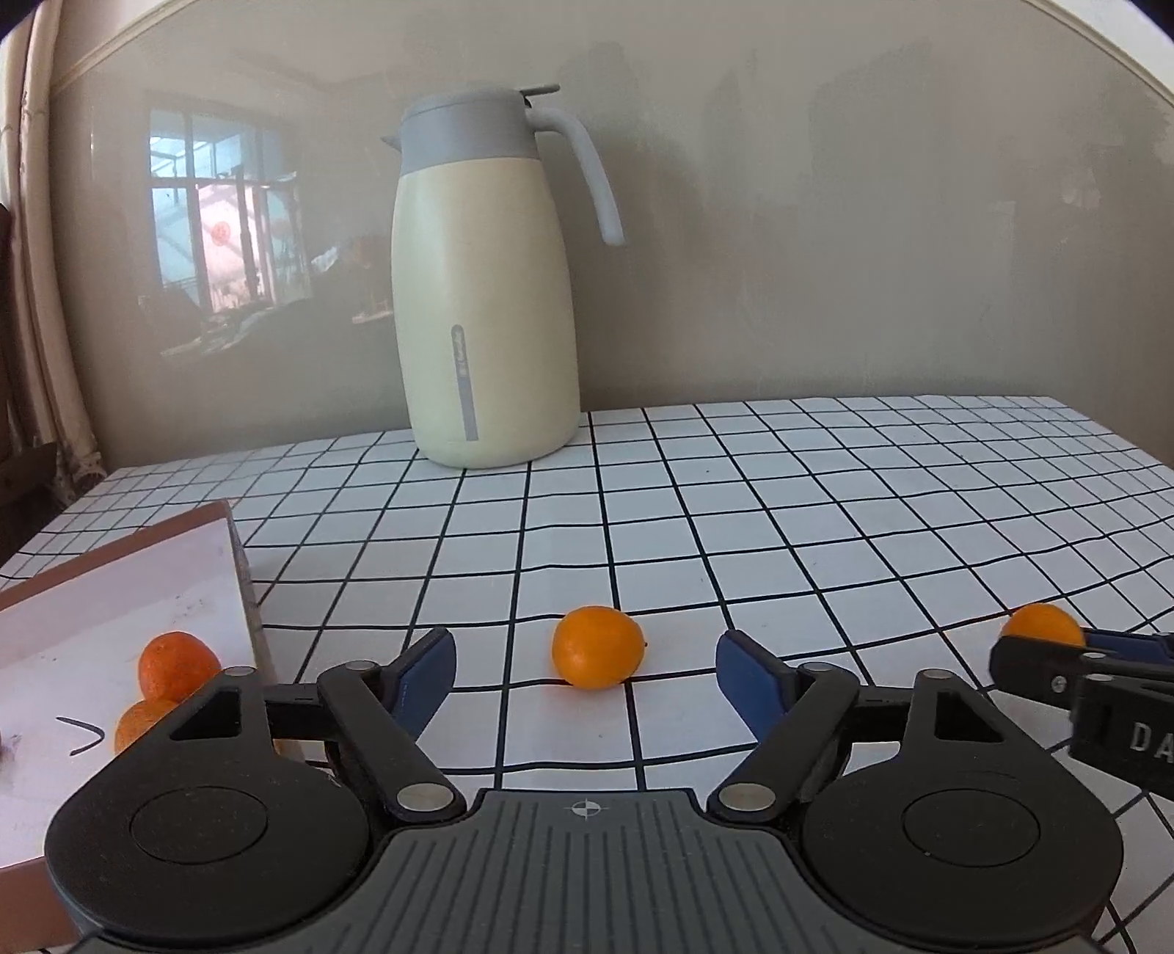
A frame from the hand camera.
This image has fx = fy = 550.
- If you stood in front of the camera looking at it, would the brown box located at 235,544 be on your left?
- No.
- If the goal is to get the brown box located at 235,544 nearer the photo's vertical midline, should I tap its right or left side?
- Left.
- With a gradient filter shading the upper part of the frame, which of the small orange located at 599,646 or the cream thermos jug receives heavier shading?
- The cream thermos jug.
